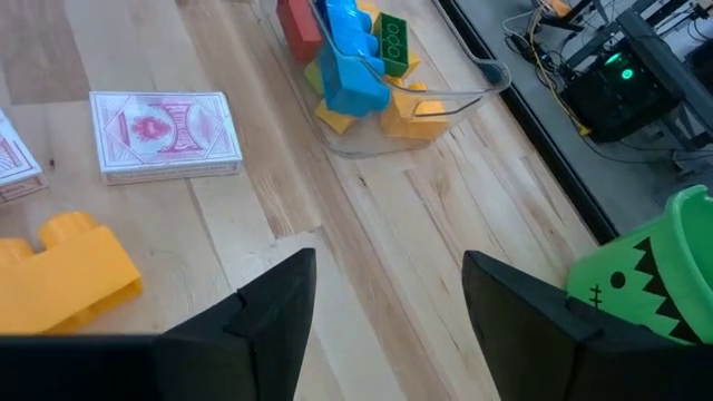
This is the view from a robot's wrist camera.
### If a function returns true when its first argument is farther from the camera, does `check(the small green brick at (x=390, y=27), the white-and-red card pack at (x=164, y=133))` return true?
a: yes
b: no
a

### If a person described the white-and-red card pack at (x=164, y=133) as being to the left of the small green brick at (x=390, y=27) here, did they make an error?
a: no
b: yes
a

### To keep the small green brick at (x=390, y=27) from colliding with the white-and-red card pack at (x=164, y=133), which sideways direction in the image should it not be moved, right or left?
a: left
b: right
a

